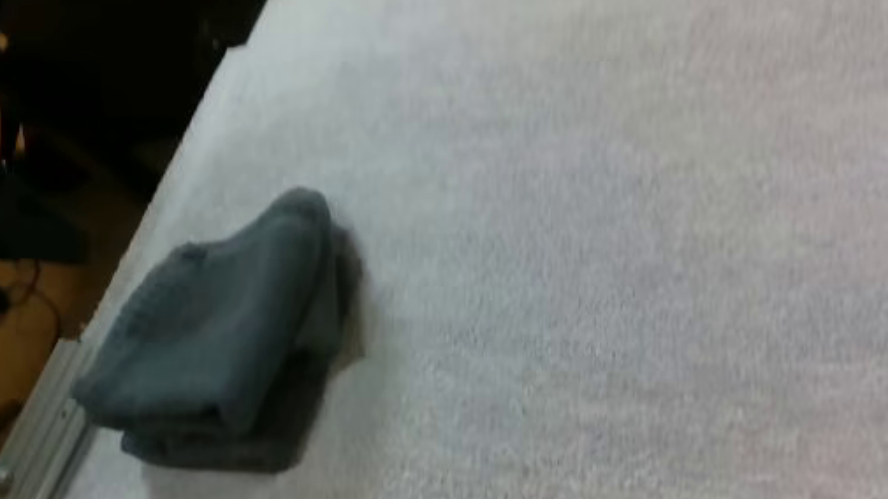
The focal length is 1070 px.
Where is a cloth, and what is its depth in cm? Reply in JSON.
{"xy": [210, 369], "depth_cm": 64.3}
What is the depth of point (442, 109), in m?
0.709
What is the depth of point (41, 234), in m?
0.584
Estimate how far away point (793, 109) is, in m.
0.541
